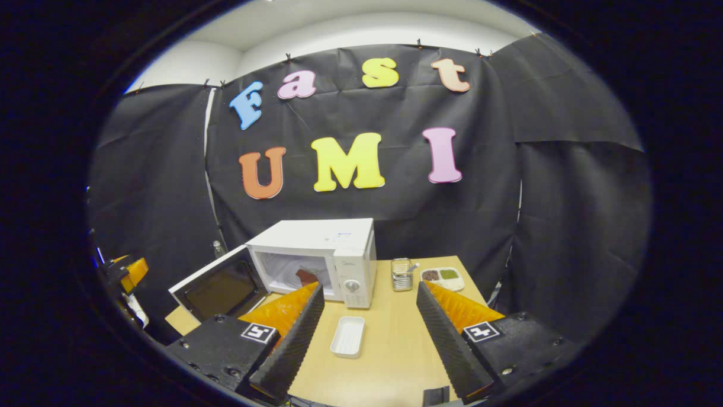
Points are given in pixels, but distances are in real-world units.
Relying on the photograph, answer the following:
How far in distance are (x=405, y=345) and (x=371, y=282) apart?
0.891ft

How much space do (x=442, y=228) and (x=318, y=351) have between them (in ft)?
2.690

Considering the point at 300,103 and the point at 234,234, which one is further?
the point at 234,234

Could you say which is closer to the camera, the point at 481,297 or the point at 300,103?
the point at 481,297

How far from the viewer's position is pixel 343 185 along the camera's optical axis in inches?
37.43

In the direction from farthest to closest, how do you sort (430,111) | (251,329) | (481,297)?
(430,111) > (481,297) > (251,329)

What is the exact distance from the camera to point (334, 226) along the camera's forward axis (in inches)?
27.35

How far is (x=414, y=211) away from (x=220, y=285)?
88.5cm

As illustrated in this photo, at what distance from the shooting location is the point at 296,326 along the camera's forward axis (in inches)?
3.02

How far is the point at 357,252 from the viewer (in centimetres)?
47.6

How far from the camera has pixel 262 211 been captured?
1001 millimetres

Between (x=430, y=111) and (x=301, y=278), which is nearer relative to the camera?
(x=301, y=278)

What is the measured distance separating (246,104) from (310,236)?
0.994 meters

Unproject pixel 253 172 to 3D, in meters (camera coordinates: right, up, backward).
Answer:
(-0.624, 0.212, -0.948)

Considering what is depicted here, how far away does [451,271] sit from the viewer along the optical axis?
65.2cm

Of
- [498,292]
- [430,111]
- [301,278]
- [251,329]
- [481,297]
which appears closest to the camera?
[251,329]

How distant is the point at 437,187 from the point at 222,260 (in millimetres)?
941

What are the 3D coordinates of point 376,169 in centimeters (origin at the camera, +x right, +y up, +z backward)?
(7.5, 18.8, -91.3)

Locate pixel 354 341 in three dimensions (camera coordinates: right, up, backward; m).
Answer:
(-0.021, -0.416, -0.376)

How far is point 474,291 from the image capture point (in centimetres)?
51.1

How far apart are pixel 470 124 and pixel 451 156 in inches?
9.32

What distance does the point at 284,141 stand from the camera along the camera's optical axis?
3.009 feet

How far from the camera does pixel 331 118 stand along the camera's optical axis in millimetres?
888
